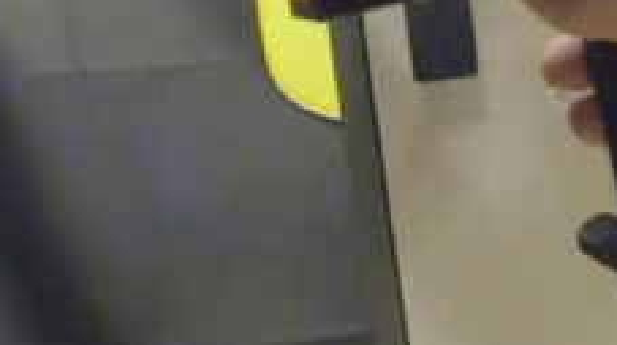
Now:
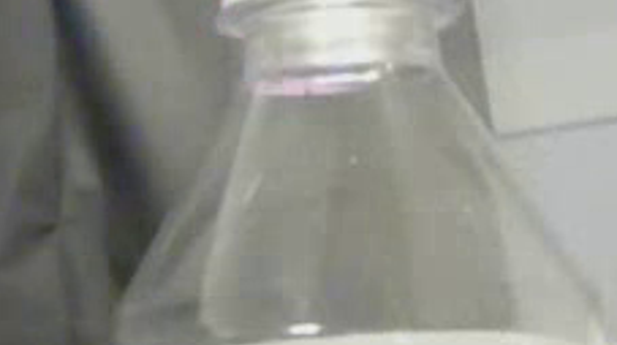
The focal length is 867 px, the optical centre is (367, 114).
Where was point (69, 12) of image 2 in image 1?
out of view
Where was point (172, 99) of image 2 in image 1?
out of view
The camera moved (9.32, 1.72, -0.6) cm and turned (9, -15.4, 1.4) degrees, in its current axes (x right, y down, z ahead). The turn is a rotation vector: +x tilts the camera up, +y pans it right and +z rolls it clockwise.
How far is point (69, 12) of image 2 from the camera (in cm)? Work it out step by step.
Same point in image 1: out of view, so can't triangulate
Depth by eye ≈ 125.3 cm
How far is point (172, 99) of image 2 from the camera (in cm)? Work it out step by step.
Same point in image 1: out of view, so can't triangulate
Depth by eye ≈ 116.5 cm
